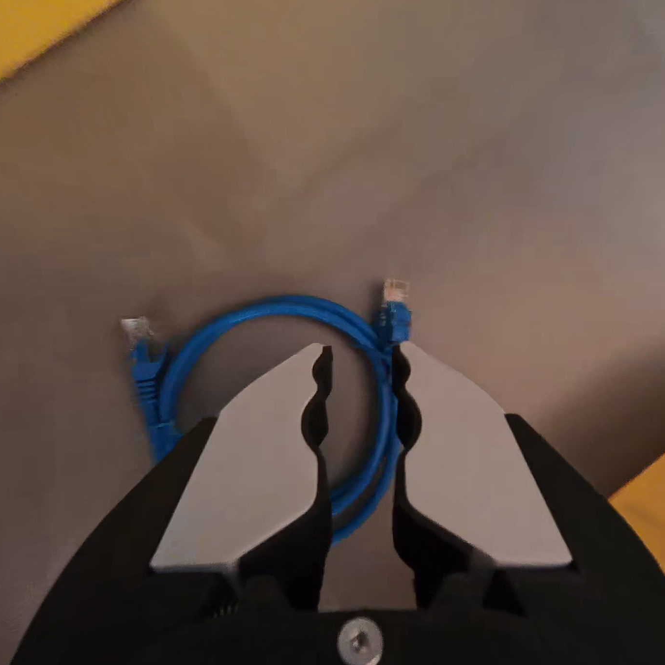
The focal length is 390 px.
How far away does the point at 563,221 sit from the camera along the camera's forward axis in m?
0.194

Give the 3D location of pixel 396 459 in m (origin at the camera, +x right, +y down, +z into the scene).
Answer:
(0.032, 0.062, 0.180)

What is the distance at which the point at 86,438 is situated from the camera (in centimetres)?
19.0

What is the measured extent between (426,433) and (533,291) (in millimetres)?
141

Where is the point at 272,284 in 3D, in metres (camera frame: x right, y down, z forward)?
(-0.026, -0.021, 0.194)

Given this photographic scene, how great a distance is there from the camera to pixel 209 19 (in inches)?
7.96

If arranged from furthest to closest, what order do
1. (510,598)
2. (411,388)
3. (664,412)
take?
1. (664,412)
2. (411,388)
3. (510,598)

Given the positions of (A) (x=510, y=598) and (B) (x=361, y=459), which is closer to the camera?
(A) (x=510, y=598)

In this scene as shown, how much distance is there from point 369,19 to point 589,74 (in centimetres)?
11.2

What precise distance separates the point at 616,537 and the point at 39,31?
0.880 ft

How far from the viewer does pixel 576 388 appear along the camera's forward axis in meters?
0.189

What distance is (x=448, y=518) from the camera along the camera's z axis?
66 mm

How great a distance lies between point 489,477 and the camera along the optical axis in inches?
2.89

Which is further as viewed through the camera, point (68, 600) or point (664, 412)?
point (664, 412)

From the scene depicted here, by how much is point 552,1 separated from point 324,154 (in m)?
0.136

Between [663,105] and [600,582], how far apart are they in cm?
24.5

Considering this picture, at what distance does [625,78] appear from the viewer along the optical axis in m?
0.197

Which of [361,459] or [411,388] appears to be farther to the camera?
[361,459]

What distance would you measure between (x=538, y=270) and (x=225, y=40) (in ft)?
0.605

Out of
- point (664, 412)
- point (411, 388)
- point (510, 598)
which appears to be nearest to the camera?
point (510, 598)

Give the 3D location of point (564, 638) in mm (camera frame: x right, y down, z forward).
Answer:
(32, 43, 47)

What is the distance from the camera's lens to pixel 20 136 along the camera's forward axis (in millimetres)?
200

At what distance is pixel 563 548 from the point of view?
5.9cm
